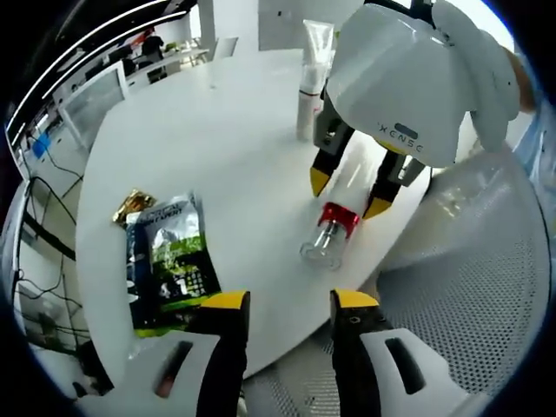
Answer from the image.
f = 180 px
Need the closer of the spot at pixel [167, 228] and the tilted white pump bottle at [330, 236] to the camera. The tilted white pump bottle at [330, 236]
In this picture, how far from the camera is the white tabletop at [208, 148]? ~26.5 cm
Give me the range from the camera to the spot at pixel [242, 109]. ~33.9 cm
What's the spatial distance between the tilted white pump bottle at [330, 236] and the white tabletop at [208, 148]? ~22.6 cm
